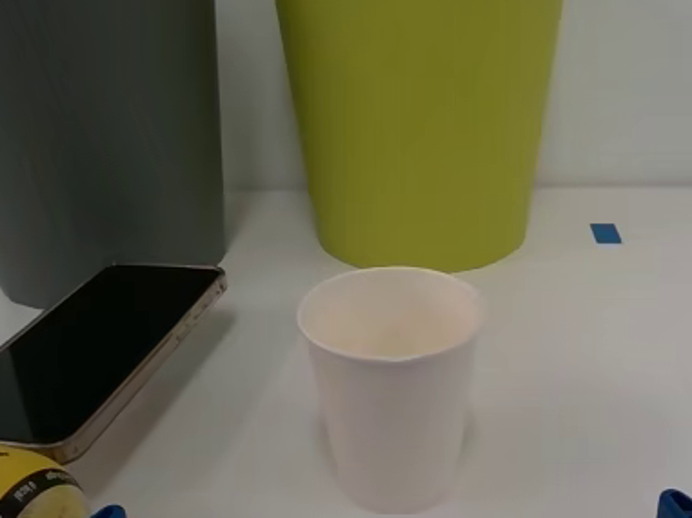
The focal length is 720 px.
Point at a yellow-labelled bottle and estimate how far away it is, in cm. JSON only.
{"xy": [4, 515], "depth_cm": 21.3}
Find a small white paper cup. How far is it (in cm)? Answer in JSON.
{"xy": [395, 384], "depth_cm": 24.5}
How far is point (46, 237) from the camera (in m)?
0.417
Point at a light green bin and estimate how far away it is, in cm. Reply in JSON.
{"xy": [420, 66], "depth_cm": 40.2}
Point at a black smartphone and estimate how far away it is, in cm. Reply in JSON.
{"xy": [88, 351], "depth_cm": 32.7}
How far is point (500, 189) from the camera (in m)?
0.463
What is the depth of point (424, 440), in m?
0.266
